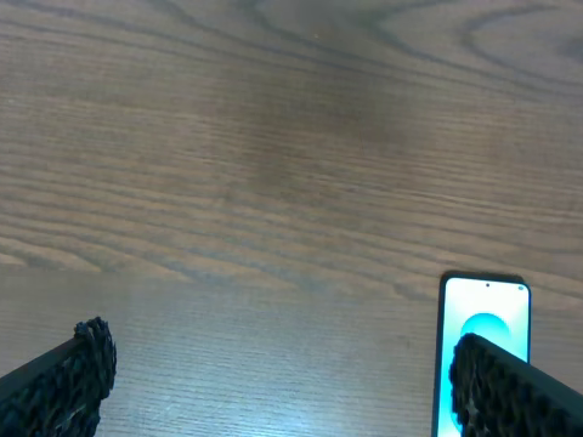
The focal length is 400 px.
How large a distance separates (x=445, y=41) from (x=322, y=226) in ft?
0.687

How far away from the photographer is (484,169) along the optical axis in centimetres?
35.4

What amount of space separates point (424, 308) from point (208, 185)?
210mm

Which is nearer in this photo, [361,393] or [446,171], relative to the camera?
[361,393]

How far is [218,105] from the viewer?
0.343 m

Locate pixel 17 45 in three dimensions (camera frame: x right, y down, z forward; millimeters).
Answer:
(-239, -151, 336)

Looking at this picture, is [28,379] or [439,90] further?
[439,90]

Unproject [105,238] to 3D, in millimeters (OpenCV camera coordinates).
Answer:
(-153, 16, 320)

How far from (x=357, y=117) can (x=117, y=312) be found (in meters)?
0.261

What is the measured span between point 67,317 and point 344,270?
0.227 meters

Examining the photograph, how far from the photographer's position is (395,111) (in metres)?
0.355

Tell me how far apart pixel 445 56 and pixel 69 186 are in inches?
13.84

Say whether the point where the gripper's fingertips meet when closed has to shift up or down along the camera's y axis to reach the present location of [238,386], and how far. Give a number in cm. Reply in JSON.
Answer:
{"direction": "down", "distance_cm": 10.0}

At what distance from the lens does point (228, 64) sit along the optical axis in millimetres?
348

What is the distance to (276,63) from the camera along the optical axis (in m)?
0.352

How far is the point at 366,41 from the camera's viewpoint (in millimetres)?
362

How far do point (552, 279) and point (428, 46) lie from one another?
0.236 m

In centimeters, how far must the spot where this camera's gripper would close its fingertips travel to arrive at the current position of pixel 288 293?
23.3

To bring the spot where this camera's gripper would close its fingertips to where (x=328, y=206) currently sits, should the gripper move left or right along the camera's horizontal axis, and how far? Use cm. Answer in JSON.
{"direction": "right", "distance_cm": 3.4}

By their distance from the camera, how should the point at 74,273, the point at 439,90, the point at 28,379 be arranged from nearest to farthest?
the point at 28,379 → the point at 74,273 → the point at 439,90

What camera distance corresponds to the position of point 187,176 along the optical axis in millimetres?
332

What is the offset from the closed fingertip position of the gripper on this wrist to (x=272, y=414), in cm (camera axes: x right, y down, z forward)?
(-1.2, 12.2, 21.8)

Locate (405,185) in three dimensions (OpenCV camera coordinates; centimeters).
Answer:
(9.9, -2.9, 34.6)

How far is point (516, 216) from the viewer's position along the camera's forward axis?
350mm

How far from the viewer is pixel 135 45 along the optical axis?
0.344 meters

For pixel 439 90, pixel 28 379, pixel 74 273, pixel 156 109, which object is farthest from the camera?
pixel 439 90

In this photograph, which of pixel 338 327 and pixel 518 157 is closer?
pixel 338 327
